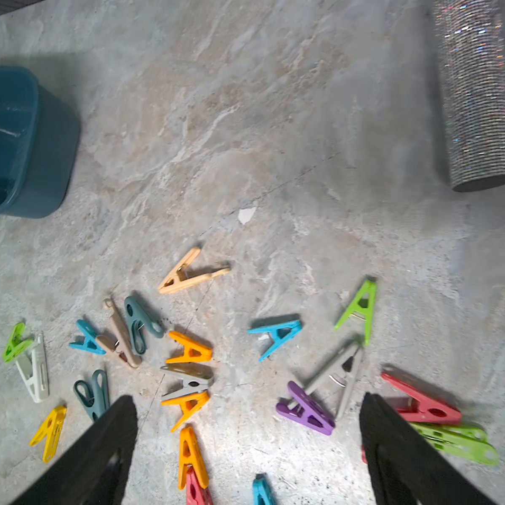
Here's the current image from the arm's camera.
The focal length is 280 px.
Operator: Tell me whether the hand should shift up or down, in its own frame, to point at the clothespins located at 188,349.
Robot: down
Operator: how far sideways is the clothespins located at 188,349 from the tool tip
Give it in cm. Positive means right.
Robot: -5.2
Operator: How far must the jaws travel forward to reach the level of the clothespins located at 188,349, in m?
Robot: 0.144
